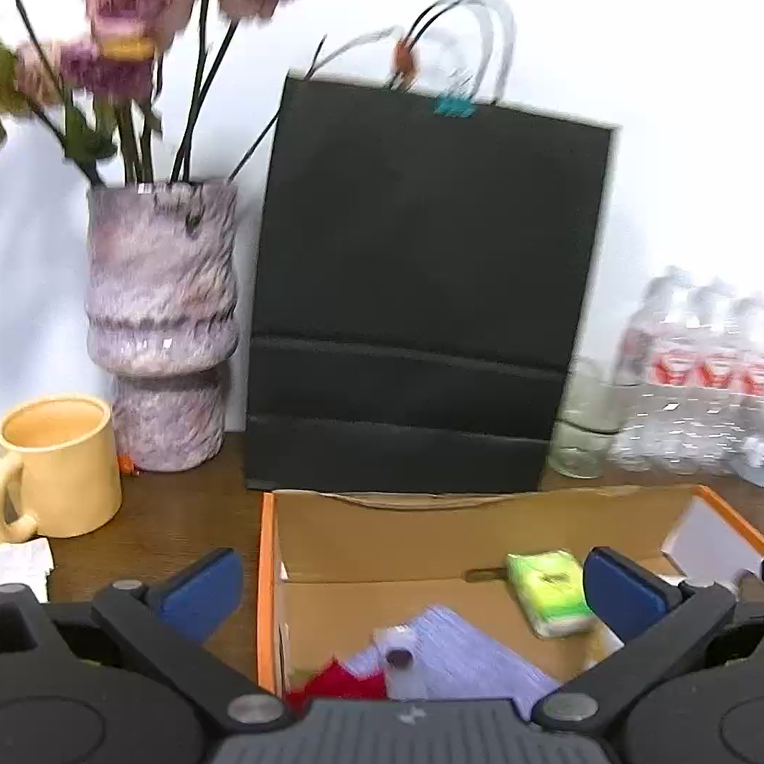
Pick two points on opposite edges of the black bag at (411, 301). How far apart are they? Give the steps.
Physical size: about 24.4 cm
Edges: (256, 278), (577, 327)
Size in the image = sqrt((577 - 256)^2 + (327 - 278)^2) = 325 px
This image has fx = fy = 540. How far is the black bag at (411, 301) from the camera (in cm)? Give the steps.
Distance = focal length * physical size / size in the image = 540 * 24.4 / 325 = 40.5 cm
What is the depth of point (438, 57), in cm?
40.2
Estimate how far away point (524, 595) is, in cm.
33.2
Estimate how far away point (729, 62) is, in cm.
40.8
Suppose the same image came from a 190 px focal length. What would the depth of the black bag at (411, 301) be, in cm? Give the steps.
Distance = focal length * physical size / size in the image = 190 * 24.4 / 325 = 14.3 cm
